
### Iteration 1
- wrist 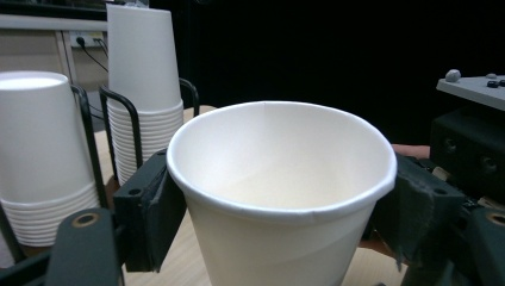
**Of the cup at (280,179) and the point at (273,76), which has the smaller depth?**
cup at (280,179)

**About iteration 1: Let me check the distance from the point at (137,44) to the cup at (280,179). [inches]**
7.2

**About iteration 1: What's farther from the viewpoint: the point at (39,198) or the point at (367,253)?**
point at (367,253)


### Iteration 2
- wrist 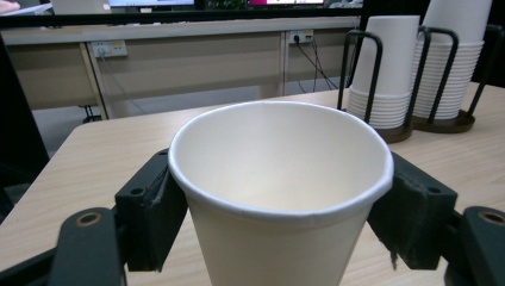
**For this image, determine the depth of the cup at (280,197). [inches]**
4.9

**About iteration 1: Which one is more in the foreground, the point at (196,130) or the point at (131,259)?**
point at (131,259)

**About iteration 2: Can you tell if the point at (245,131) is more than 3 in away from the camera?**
yes

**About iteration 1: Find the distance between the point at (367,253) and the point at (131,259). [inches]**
10.1

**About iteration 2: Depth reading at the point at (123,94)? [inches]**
62.2

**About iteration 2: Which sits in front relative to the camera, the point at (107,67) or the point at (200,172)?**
point at (200,172)

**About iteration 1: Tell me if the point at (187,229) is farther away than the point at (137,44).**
yes

